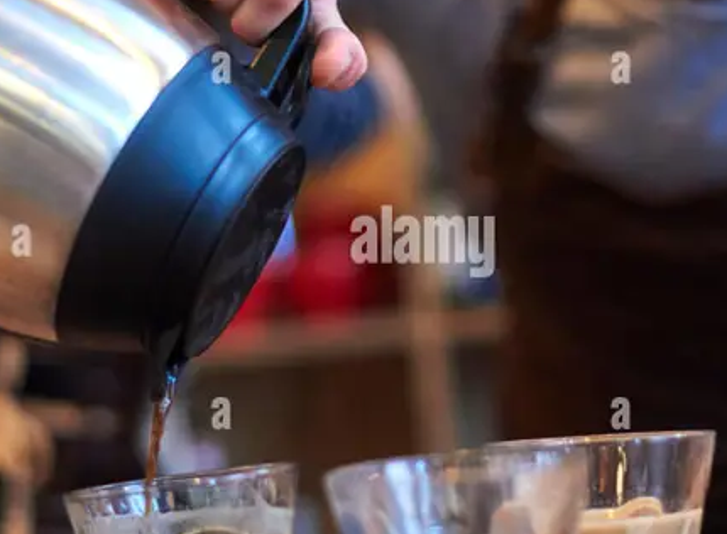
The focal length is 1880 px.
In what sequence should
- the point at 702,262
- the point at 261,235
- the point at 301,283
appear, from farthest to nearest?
the point at 301,283, the point at 702,262, the point at 261,235

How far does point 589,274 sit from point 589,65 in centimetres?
20

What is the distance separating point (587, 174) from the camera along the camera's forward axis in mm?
1669

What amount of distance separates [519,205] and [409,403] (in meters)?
1.17

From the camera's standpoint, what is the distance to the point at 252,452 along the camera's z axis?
9.70 ft

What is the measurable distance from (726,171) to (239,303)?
0.82 m

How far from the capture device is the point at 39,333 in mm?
859

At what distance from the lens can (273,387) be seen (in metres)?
2.97

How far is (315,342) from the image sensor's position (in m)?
2.78

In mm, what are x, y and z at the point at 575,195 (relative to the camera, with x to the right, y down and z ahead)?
(190, -64, 1684)

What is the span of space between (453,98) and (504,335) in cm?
24

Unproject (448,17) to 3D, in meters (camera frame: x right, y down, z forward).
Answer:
(0.08, -0.22, 1.68)

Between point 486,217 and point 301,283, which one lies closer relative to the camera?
point 486,217

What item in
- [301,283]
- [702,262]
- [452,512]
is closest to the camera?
[452,512]

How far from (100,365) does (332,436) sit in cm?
88

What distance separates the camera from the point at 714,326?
170 cm

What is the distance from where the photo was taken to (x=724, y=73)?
162 cm

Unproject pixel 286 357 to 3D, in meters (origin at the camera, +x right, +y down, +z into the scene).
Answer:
(-0.11, 0.13, 2.80)

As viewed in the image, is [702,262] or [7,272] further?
[702,262]

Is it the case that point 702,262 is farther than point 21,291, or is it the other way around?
point 702,262

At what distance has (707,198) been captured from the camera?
165 centimetres

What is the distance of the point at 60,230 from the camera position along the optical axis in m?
0.81

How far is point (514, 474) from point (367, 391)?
2.20 m
